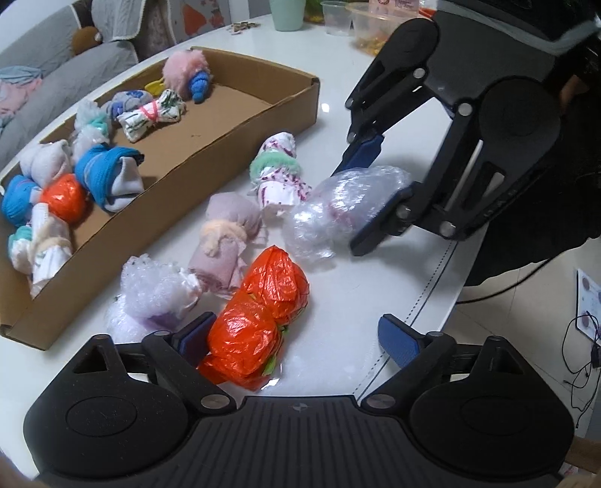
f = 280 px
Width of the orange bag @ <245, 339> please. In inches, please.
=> 1.1 in
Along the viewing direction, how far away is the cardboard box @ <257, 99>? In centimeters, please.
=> 25.5 cm
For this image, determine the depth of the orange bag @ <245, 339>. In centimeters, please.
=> 11.1 cm
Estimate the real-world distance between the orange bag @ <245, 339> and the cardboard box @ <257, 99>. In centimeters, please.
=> 24.4 cm
